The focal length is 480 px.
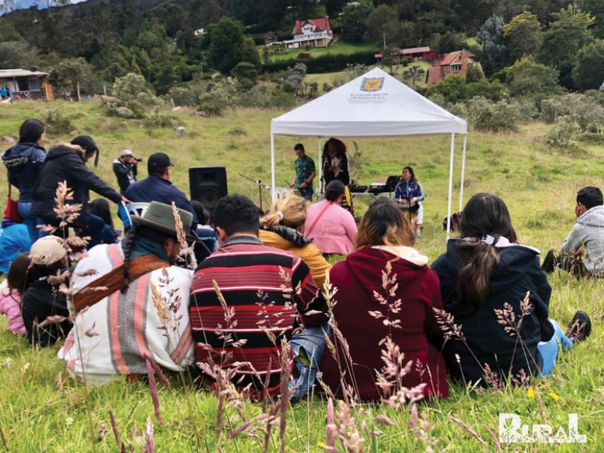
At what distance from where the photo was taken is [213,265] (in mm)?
2328

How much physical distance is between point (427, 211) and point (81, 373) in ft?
26.1

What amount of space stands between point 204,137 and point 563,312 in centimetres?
1558

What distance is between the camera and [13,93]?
32.9 m

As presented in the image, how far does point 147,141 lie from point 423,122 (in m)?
11.6

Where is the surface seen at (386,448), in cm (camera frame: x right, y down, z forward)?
(29, 75, 164)

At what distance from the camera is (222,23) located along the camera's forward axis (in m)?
62.3

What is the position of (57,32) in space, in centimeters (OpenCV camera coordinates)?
(-3149, -2497, 6191)

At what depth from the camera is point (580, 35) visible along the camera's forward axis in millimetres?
44031

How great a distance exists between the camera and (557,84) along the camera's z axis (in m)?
36.9

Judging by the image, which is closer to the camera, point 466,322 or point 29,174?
point 466,322

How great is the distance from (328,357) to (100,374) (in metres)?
1.14

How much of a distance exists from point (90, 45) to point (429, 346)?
67949 millimetres

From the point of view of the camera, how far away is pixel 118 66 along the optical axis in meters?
43.0

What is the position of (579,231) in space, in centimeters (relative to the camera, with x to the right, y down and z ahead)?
(244, 4, 422)

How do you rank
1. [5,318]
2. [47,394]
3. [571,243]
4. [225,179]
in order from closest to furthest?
[47,394] < [5,318] < [571,243] < [225,179]

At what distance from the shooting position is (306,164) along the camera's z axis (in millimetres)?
8477

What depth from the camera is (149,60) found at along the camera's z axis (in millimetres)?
53656

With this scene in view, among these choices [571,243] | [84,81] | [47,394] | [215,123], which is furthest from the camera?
[84,81]

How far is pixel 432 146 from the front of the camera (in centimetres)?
1664

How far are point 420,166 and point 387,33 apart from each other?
64.5m

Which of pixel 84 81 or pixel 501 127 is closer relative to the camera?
pixel 501 127

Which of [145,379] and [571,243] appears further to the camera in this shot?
[571,243]
